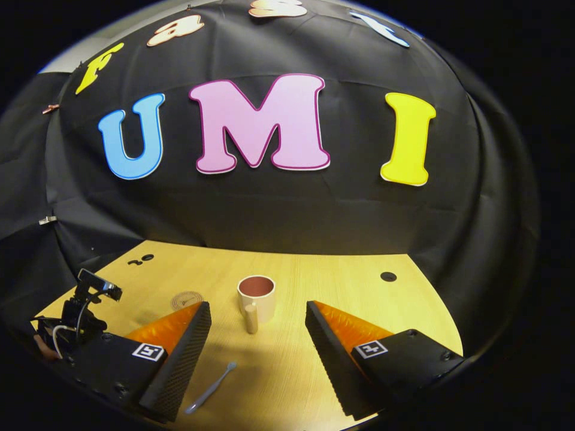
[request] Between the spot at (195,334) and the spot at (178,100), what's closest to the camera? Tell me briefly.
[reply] The spot at (195,334) is the nearer one.
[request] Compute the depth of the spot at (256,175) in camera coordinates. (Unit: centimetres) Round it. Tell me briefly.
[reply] That's 48 centimeters.
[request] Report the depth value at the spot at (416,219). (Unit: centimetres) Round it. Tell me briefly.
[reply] I'd estimate 52 centimeters.
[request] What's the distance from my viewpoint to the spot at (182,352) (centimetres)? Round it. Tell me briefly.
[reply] Approximately 6 centimeters.
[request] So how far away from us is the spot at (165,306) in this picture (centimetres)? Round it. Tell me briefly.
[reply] Close to 34 centimeters.
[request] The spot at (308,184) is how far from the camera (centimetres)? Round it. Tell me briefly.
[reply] The spot at (308,184) sits about 49 centimeters away.
